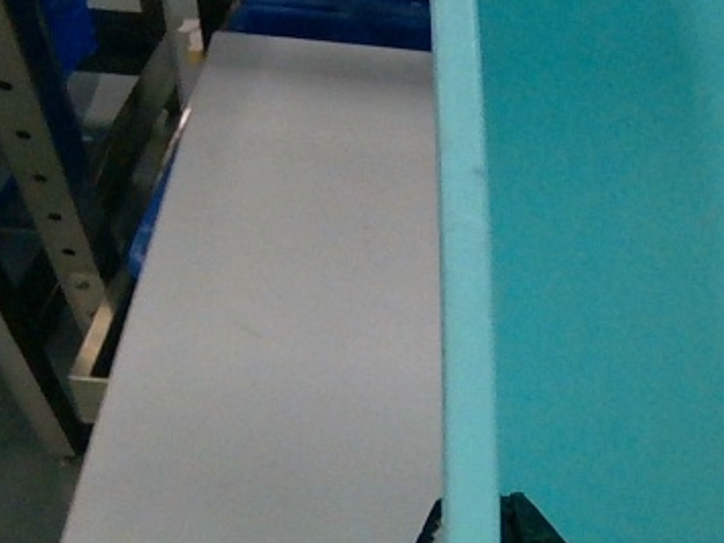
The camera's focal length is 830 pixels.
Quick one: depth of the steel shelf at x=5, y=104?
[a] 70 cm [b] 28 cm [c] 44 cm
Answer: [a]
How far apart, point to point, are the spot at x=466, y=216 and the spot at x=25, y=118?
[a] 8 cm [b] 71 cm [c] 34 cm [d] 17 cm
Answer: [b]
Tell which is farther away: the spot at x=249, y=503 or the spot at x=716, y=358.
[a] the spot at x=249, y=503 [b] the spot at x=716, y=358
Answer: [a]
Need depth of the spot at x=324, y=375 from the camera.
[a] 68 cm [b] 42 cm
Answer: [b]
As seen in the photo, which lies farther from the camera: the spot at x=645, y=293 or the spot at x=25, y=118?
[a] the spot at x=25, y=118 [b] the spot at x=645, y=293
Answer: [a]
